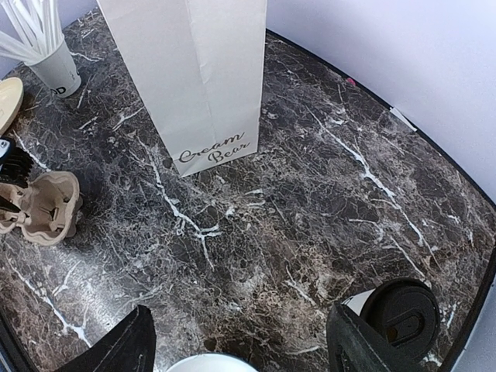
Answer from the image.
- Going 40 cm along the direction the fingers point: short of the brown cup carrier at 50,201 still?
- no
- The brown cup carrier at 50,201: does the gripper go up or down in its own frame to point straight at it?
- down
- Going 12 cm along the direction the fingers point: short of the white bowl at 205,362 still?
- no
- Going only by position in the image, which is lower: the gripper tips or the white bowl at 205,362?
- the white bowl at 205,362
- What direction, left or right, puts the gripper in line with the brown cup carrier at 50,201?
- left
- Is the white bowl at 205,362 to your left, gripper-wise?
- yes
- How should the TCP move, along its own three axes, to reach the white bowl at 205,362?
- left by 3.4 cm / down by 15.8 cm / forward by 6.0 cm
